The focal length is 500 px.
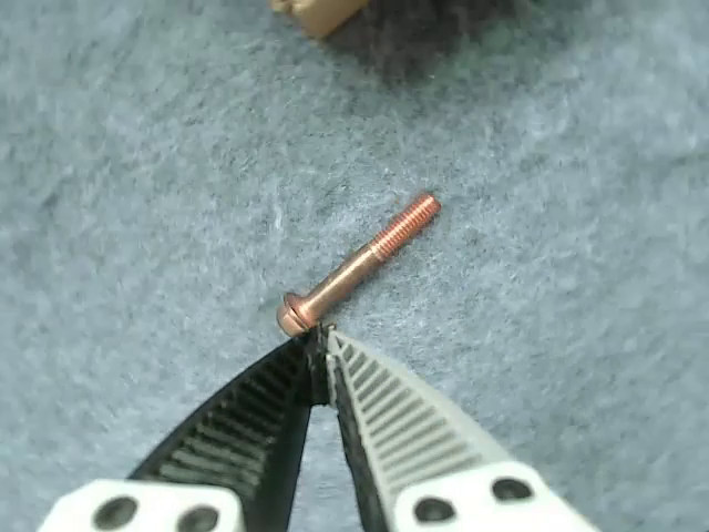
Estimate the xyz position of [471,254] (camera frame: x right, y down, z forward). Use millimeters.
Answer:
(45, -5, 191)

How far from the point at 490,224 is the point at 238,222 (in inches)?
3.76

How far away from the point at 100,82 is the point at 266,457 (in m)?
0.16

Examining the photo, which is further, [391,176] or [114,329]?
[114,329]

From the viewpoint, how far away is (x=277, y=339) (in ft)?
0.68

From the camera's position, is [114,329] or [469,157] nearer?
[469,157]

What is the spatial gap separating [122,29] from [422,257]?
0.441ft

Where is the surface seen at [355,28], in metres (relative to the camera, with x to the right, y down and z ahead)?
(0.000, -0.081, 0.170)

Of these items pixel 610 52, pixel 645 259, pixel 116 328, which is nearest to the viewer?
pixel 610 52

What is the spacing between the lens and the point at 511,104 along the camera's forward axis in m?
0.17

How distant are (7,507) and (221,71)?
0.759 ft

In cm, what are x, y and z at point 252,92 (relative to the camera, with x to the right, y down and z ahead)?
(-3.6, -6.2, 17.8)

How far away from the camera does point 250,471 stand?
0.08 metres

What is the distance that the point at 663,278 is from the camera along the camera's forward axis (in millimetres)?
189

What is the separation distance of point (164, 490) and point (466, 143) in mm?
147

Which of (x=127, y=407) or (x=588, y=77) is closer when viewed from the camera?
(x=588, y=77)

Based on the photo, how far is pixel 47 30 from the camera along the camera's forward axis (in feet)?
0.58

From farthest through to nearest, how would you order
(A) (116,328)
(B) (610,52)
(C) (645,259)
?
(A) (116,328) → (C) (645,259) → (B) (610,52)

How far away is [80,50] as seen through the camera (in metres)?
0.18

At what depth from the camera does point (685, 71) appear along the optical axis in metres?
0.17

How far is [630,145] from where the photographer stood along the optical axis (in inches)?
6.91

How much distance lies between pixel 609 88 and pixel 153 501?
0.587ft

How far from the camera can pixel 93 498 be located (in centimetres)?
7.2
